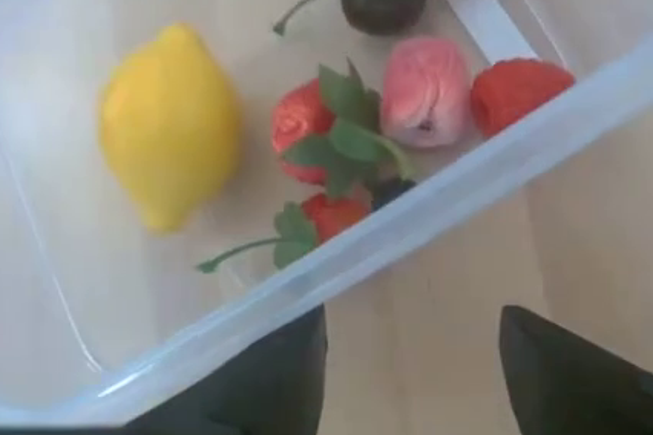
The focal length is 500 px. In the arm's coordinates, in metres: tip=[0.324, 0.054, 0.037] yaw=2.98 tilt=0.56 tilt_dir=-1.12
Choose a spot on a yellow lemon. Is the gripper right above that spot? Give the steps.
Yellow lemon: pixel (169, 124)
Spot straight below the gripper: (458, 332)
Error right in the image ~ -0.069 m
Error up in the image ~ 0.056 m
Image right, in the arm's axes = (cos(yaw), sin(yaw)) = (cos(2.98), sin(2.98)) = (-0.987, 0.161)
Image up, in the arm's axes = (-sin(yaw), cos(yaw)) = (-0.161, -0.987)
Move = error right * image right + error up * image up = -0.069 * (-0.987, 0.161) + 0.056 * (-0.161, -0.987) = (0.059, -0.066) m
Goal = tip + move = (0.324, 0.054) + (0.059, -0.066) = (0.383, -0.012) m
Length of the move = sqrt(0.059**2 + (-0.066)**2) = 0.089 m
Lined up (within 0.02 m)? 0.089 >= 0.02, so no
